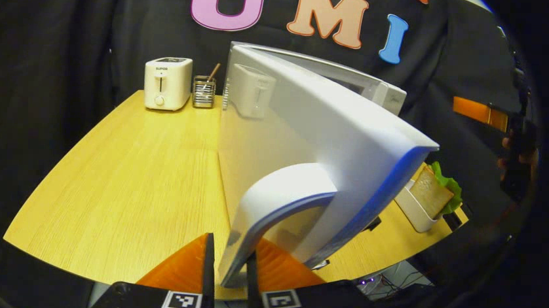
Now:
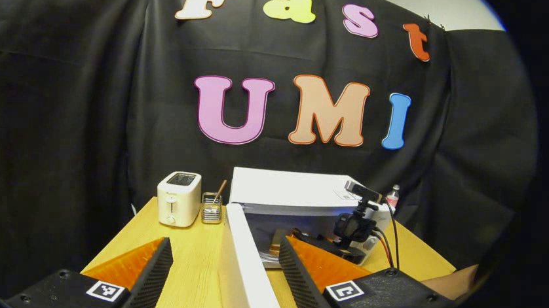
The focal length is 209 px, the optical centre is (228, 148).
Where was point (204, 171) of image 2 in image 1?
[195, 57]
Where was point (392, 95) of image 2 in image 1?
[390, 16]
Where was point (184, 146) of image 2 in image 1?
[174, 36]
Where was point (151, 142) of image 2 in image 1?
[138, 35]
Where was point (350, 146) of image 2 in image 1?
[348, 47]
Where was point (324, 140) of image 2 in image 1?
[323, 35]
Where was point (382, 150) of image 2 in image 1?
[379, 59]
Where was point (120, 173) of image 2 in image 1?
[103, 71]
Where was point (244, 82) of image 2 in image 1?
out of view
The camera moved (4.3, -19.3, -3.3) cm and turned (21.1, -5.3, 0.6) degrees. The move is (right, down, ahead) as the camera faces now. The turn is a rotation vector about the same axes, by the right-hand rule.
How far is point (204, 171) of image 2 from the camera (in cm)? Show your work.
Same point in image 1: (195, 57)
Lens distortion: too large to triangulate
Depth by eye: about 87.5 cm
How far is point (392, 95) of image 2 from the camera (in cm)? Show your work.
Same point in image 1: (390, 16)
Lens distortion: too large to triangulate
Depth by eye: about 71.3 cm
